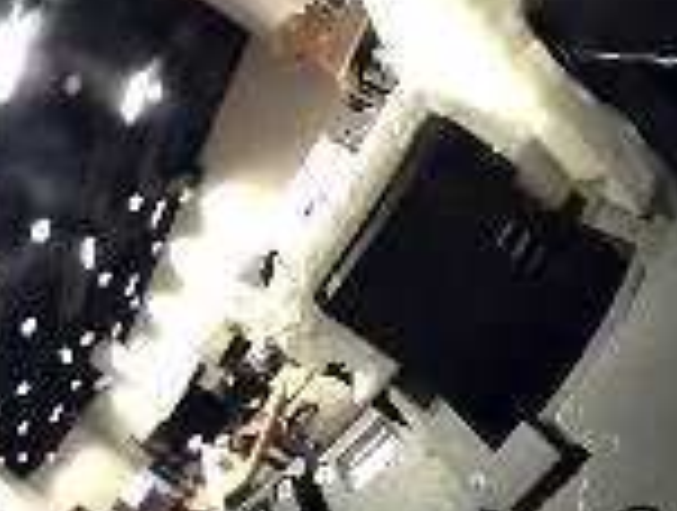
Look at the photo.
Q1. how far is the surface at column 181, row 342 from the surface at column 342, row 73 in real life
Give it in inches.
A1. 226.4 in

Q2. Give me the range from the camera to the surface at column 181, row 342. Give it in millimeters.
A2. 5918 mm

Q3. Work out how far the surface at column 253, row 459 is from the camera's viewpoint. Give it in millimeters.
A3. 1466 mm

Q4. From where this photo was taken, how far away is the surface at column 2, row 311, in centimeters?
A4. 288.6 cm

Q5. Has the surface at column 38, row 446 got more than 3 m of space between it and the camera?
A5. yes

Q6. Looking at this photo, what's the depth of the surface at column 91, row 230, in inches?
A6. 154.7 in

